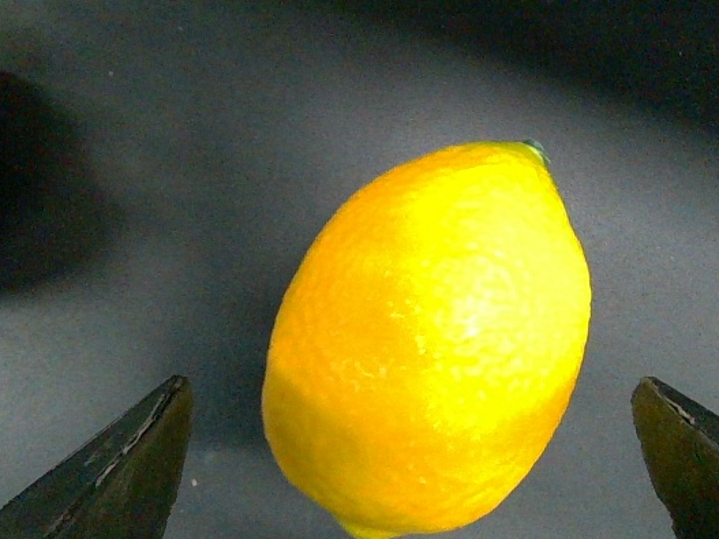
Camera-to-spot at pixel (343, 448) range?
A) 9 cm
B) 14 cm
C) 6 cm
A) 9 cm
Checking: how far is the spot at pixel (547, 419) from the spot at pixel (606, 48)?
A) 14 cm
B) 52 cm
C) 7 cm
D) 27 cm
A) 14 cm
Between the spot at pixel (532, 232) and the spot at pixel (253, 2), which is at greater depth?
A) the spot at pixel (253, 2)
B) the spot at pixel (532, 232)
A) the spot at pixel (253, 2)
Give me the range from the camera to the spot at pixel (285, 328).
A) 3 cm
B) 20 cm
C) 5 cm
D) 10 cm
D) 10 cm
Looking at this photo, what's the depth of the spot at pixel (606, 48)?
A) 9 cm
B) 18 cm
B) 18 cm
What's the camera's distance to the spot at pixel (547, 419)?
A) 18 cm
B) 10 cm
B) 10 cm
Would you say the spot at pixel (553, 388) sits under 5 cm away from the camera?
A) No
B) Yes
A) No
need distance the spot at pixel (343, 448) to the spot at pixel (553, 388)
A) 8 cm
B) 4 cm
B) 4 cm
